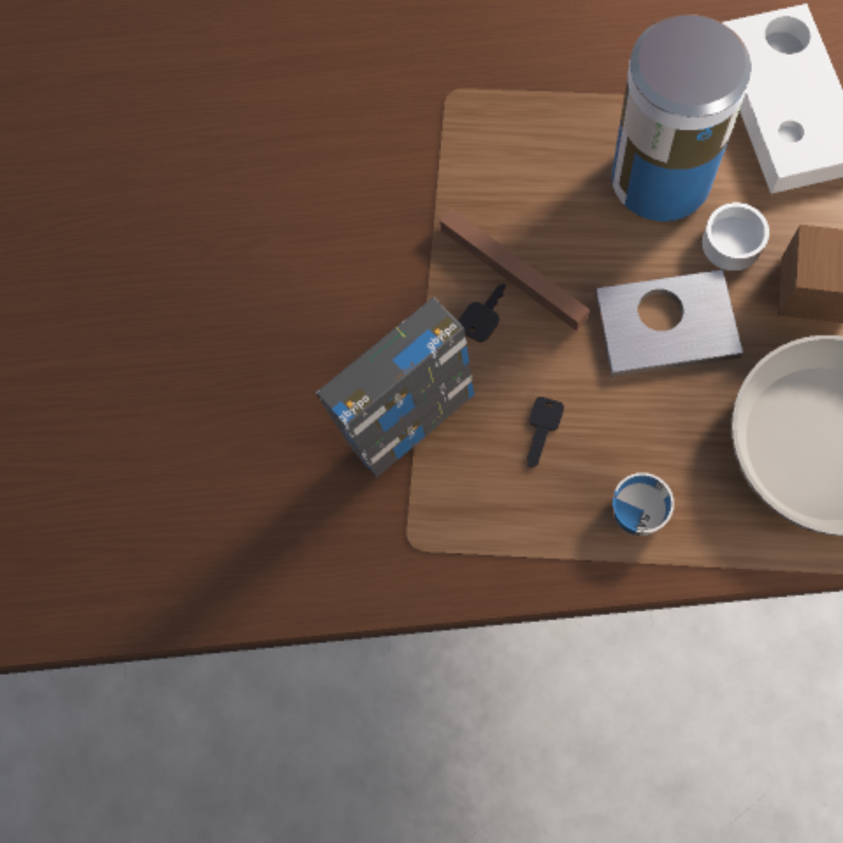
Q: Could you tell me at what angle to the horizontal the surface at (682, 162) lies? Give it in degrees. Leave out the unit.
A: 90
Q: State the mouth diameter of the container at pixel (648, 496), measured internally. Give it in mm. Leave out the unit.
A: 32
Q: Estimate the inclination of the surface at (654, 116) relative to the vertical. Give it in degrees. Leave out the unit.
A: 0
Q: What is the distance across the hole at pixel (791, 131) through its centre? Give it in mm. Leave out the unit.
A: 17
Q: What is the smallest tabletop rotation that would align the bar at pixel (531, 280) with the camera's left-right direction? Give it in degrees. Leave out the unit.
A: 41
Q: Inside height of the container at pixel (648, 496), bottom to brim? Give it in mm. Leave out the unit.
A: 15
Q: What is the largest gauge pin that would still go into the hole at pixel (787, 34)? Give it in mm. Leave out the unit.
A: 31
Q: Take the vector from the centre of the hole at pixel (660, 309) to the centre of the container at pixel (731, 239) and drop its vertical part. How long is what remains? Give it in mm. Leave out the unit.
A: 71
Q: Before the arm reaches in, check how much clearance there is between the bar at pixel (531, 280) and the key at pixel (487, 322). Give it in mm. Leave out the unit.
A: 4
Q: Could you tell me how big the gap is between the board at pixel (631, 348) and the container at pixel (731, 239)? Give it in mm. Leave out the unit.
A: 5
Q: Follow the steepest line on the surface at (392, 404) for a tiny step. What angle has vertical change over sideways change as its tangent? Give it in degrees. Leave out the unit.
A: 90
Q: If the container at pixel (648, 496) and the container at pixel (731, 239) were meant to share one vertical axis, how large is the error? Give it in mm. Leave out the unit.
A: 189
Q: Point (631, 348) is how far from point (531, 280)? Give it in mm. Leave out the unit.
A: 76
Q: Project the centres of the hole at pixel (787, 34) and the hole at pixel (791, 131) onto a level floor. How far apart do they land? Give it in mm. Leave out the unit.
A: 76
